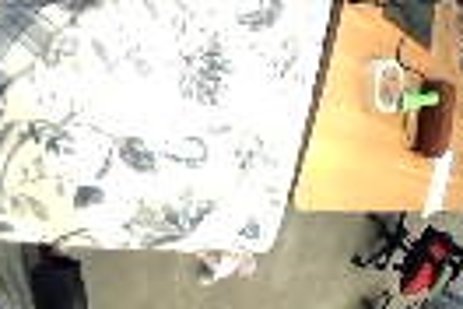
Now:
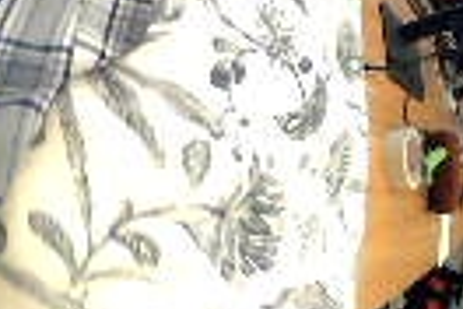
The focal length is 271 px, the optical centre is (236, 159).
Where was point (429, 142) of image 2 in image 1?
[425, 85]
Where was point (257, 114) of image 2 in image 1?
[222, 9]
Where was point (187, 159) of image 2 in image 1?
[173, 25]
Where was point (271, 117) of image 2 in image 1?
[233, 13]
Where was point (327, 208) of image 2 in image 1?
[271, 84]
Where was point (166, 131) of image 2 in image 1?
[163, 9]
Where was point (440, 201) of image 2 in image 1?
[428, 145]
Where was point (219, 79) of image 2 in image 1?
out of view
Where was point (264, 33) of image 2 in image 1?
out of view
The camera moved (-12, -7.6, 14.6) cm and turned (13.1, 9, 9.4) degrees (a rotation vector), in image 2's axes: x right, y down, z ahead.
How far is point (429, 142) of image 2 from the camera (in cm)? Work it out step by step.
Same point in image 1: (425, 85)
Lens distortion: too large to triangulate
Estimated depth ≈ 64.8 cm
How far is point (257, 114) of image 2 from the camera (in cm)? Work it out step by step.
Same point in image 1: (222, 9)
Lens distortion: too large to triangulate
Estimated depth ≈ 22.0 cm
